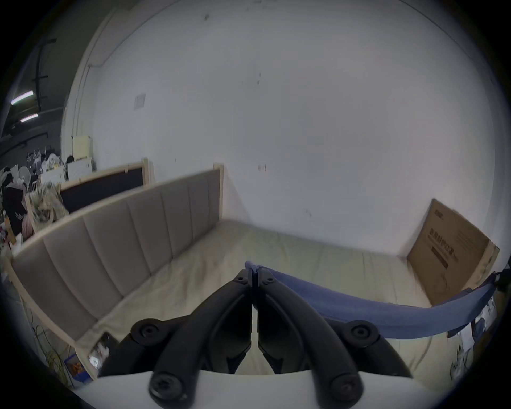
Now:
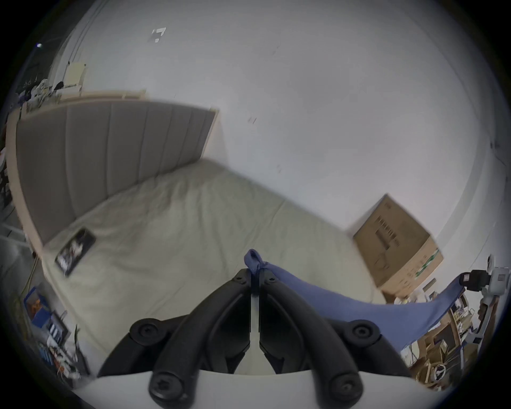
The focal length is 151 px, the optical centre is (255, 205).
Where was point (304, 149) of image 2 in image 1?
[331, 182]
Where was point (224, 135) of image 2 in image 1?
[237, 191]
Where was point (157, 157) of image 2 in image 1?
[165, 245]
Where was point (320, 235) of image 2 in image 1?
[371, 281]
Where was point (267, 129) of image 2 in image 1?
[282, 171]
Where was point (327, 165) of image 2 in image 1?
[363, 191]
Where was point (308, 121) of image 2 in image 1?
[326, 147]
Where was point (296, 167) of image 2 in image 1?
[328, 206]
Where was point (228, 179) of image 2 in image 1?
[253, 243]
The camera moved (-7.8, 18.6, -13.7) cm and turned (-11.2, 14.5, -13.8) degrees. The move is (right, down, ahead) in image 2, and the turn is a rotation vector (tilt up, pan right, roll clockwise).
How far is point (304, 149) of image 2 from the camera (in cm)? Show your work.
Same point in image 1: (331, 182)
Lens distortion: too large to triangulate
Depth by eye: about 99.4 cm
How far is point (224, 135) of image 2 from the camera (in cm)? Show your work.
Same point in image 1: (237, 191)
Lens distortion: too large to triangulate
Depth by eye: about 104.0 cm
